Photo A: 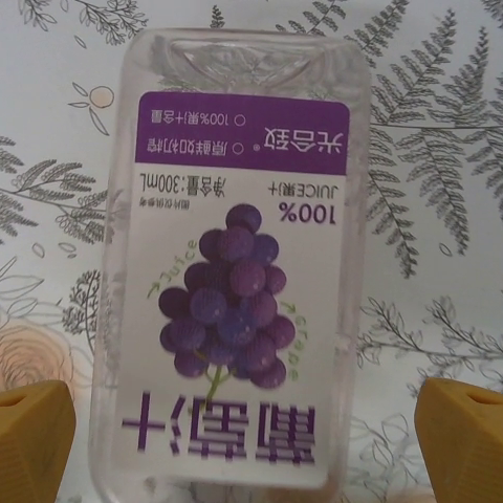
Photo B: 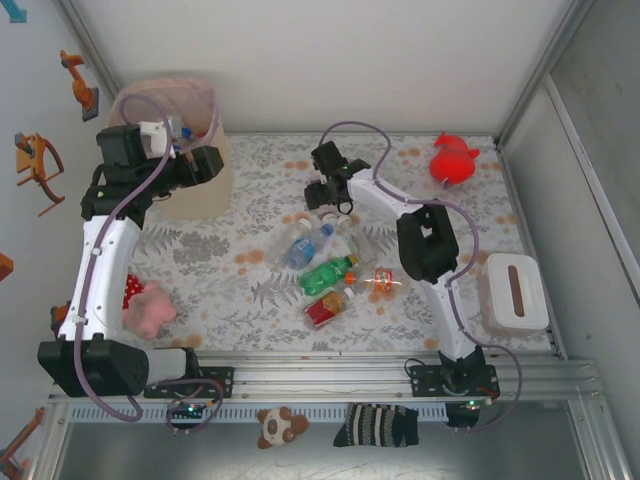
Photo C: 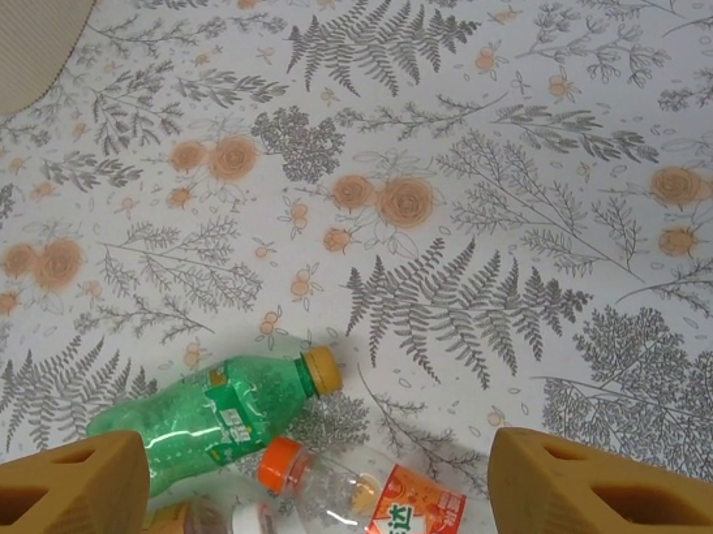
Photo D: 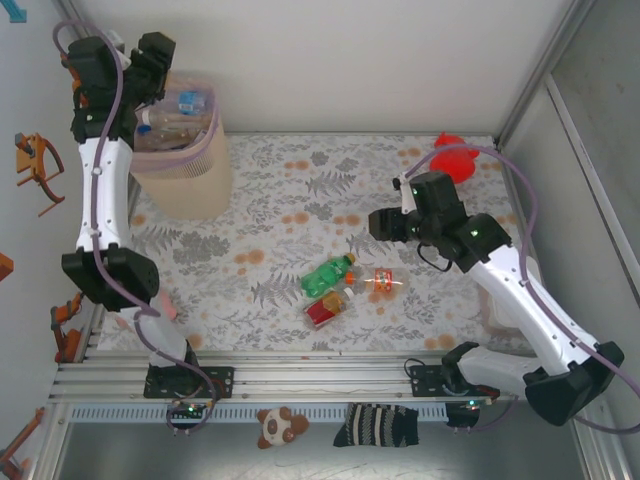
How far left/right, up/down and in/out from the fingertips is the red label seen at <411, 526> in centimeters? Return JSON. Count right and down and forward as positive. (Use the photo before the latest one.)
{"right_cm": 4.8, "down_cm": 15.9, "forward_cm": 10.5}
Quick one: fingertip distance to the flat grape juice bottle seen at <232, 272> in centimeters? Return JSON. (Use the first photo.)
{"result_cm": 3.0}
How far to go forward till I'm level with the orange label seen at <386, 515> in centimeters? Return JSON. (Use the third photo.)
{"result_cm": 11.0}
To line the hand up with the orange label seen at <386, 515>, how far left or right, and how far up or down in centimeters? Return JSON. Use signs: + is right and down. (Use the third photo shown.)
{"right_cm": 3.6, "down_cm": 15.7}
